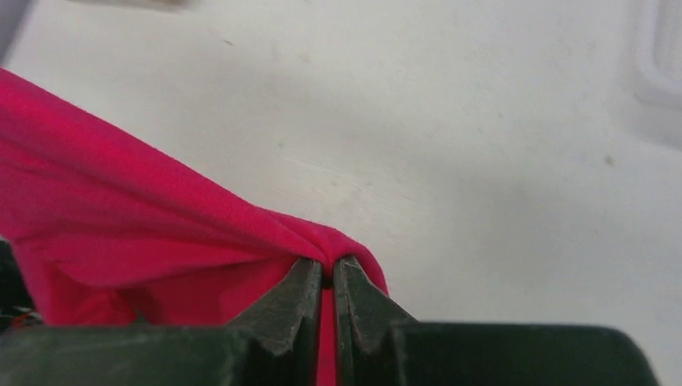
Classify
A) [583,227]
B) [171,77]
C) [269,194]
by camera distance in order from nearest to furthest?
[583,227] < [269,194] < [171,77]

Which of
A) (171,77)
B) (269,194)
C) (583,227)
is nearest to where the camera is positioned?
(583,227)

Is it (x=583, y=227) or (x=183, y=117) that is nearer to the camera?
(x=583, y=227)

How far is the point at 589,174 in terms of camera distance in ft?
1.569

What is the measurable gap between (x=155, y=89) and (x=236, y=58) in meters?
0.132

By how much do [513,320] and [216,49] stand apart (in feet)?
1.742

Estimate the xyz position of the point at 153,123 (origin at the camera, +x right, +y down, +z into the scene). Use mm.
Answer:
(-272, -101, 603)

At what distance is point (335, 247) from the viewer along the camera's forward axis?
0.131 meters

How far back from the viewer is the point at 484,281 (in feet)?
1.568

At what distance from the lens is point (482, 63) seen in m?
0.528

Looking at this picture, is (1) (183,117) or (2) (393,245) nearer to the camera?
(2) (393,245)

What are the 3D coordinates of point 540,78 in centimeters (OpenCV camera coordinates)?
(24.2, -13.8, 51.0)

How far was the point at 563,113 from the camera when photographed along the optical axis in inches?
19.57

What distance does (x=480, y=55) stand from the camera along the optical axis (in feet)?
1.742

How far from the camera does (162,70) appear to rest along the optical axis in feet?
2.029

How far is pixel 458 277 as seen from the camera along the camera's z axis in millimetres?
484

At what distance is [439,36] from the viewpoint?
1.794 ft

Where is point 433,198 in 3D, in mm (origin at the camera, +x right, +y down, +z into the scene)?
(111, 7, 507)

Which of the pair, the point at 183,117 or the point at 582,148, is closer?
the point at 582,148

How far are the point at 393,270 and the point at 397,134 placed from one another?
17.0 centimetres

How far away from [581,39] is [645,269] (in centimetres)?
27.8

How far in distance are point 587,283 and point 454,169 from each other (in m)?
0.191

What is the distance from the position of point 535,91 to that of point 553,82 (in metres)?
0.022
